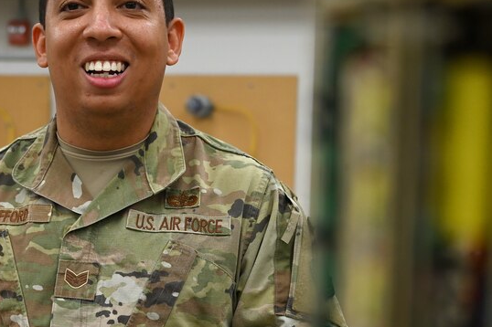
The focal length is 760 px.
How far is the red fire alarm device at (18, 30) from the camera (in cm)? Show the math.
Opposite edges: (19, 17), (19, 47)
True size ≈ 15.7 cm
Size in pixels = 47 - 17 = 30 px
Depth = focal length · true size / size in pixels = 760 · 15.7 / 30 = 397.7 cm
